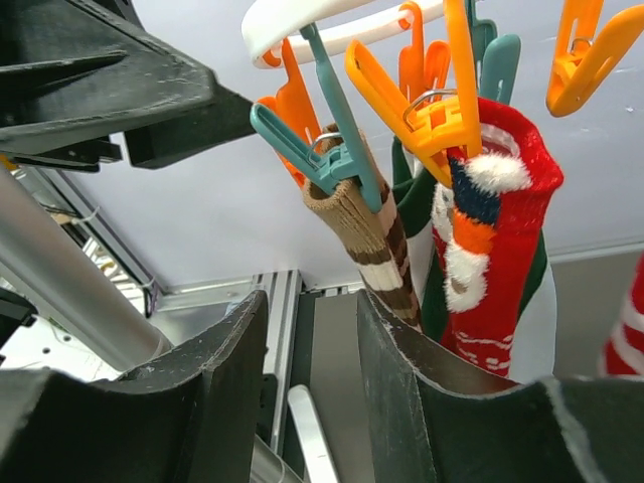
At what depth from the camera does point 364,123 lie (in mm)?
526

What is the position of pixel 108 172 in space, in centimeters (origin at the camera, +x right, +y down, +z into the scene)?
(-32.9, -11.1, 60.3)

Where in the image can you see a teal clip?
(324, 161)

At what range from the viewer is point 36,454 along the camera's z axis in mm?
31

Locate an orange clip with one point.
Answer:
[443, 111]

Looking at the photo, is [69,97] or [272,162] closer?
[69,97]

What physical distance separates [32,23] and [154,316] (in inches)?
26.92

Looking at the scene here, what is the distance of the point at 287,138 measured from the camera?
5.86 inches

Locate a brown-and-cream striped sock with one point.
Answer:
[367, 236]

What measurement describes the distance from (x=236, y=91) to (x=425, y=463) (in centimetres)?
51.0

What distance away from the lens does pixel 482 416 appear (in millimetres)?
45

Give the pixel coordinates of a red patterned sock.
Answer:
[493, 272]

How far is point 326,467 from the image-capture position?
469 millimetres

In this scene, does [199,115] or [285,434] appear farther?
[285,434]

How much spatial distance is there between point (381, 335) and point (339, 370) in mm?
495

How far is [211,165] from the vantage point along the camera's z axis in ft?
1.916

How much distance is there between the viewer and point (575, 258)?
58.7 centimetres

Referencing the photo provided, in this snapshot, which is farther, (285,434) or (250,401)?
(285,434)

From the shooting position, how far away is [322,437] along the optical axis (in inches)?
19.57

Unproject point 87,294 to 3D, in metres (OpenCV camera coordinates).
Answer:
(-0.077, 0.016, 0.127)

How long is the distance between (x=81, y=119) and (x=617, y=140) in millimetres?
617
